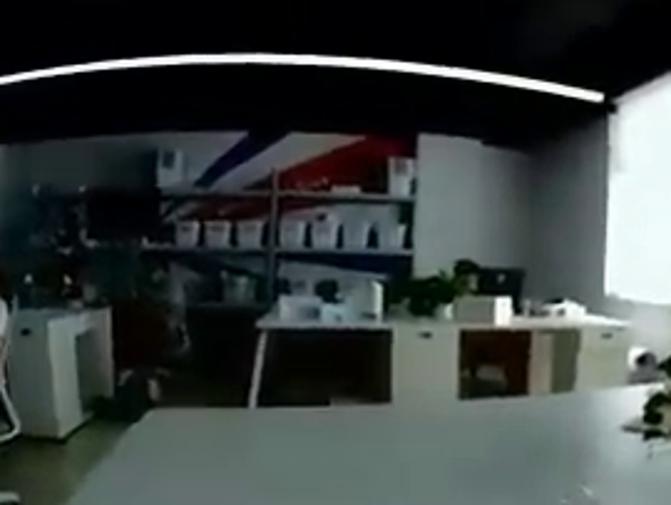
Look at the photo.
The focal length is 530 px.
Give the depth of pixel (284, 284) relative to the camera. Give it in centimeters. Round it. 477 centimeters
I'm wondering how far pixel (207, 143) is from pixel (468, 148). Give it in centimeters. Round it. 254 centimeters
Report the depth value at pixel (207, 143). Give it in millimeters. 4943 millimeters
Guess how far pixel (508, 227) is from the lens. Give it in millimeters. 4865 millimeters
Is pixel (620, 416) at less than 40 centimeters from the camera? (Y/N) N
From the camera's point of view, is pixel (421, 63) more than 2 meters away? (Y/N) Y
